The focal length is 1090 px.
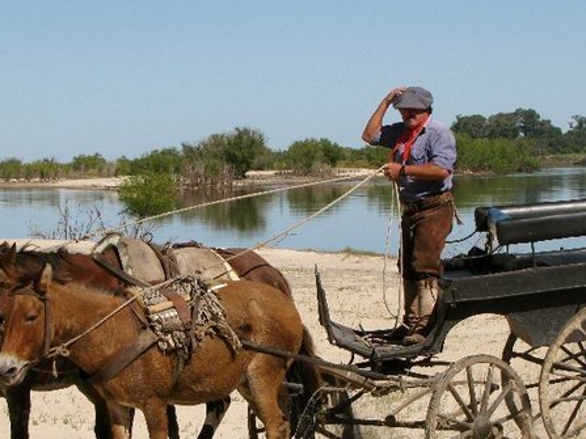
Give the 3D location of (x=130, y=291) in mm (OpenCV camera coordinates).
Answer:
(-1170, 519, 7789)

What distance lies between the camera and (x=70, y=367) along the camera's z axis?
26.3 feet

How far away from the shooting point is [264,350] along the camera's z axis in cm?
780

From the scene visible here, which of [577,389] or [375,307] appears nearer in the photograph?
[577,389]

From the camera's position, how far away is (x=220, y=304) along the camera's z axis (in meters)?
7.84

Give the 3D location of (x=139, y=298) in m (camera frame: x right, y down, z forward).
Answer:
(-1.08, 0.55, 7.63)

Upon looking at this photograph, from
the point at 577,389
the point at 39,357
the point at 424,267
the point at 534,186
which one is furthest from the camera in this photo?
the point at 534,186

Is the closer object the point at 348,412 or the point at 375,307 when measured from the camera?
the point at 348,412

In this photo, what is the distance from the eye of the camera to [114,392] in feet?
24.1

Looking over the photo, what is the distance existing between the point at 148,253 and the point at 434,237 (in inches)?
90.0

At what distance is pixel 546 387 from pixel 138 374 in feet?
9.86

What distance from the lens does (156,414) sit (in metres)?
7.40

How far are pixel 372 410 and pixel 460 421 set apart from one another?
12.9 ft

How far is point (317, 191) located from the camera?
8001cm

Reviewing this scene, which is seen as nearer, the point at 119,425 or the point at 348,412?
the point at 119,425

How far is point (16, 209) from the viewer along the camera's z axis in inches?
2634

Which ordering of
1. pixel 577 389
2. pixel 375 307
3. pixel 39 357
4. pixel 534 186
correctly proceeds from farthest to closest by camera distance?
pixel 534 186 > pixel 375 307 > pixel 577 389 > pixel 39 357

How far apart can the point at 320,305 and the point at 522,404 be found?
172cm

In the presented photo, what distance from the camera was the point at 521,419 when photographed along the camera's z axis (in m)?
8.41

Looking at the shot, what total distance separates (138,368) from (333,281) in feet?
54.2

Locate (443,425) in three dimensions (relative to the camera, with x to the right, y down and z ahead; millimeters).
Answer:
(1134, 1549, 8176)

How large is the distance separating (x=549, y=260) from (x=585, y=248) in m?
0.47

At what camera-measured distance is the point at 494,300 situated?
816cm
